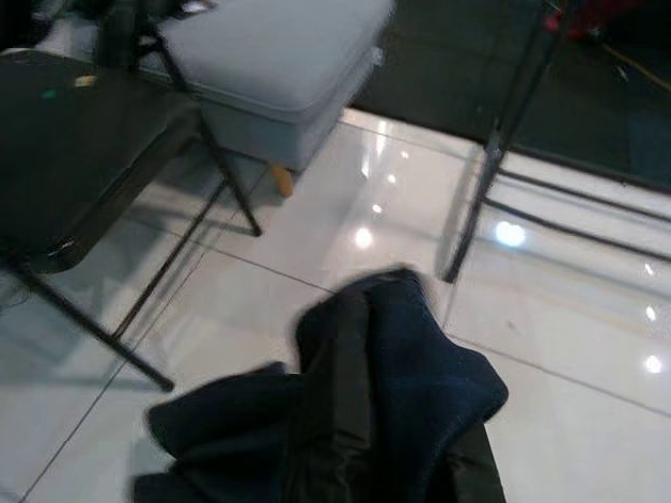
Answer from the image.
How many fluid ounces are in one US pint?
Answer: There are 16 US fluid ounces in one US pint.
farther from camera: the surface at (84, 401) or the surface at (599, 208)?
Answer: The surface at (599, 208)
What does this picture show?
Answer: A dark blue piece of fabric is in the foreground above a shiny white tiled floor, with a black folding chair, a light grey upholstered piece of furniture and a dark metal frame around it.
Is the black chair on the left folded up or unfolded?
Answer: The black chair is unfolded, standing on its legs.
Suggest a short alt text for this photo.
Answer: Dark blue fabric held over a glossy tiled floor near a black chair and grey upholstered furniture.
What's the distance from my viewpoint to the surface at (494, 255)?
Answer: 39.0 inches
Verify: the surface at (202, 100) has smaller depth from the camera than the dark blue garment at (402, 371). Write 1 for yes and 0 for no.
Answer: 0
